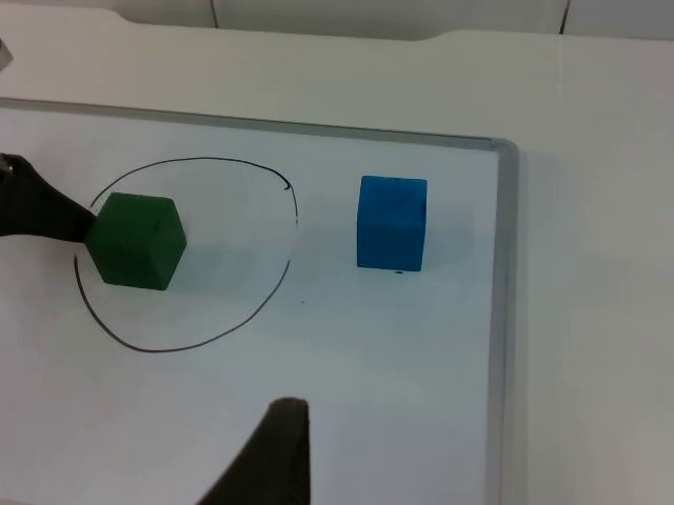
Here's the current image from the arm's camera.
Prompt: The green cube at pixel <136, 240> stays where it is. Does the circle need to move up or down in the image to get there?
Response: up

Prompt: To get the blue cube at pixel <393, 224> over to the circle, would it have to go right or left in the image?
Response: left

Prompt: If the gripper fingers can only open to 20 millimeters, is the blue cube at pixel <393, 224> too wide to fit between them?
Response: yes

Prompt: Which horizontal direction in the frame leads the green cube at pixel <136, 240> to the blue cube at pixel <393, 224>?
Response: right

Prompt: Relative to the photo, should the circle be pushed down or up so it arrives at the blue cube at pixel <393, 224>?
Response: up

